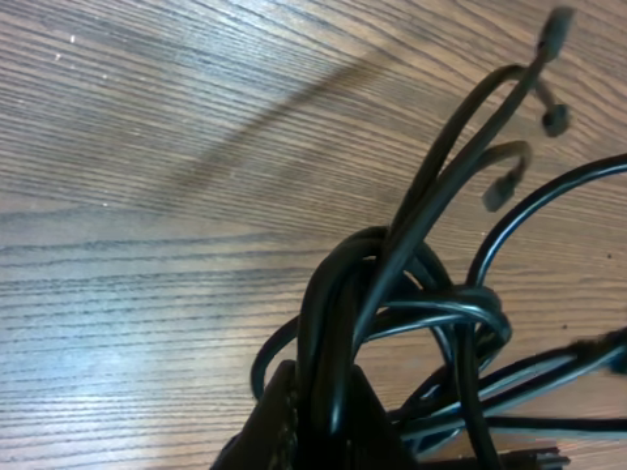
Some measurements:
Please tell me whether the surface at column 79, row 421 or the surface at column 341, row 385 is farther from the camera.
the surface at column 79, row 421
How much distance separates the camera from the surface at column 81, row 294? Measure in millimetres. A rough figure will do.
242 mm
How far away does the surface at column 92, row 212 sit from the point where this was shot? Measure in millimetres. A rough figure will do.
229 mm
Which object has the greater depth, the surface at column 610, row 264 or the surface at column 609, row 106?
the surface at column 610, row 264
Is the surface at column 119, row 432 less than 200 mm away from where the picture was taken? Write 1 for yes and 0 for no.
0
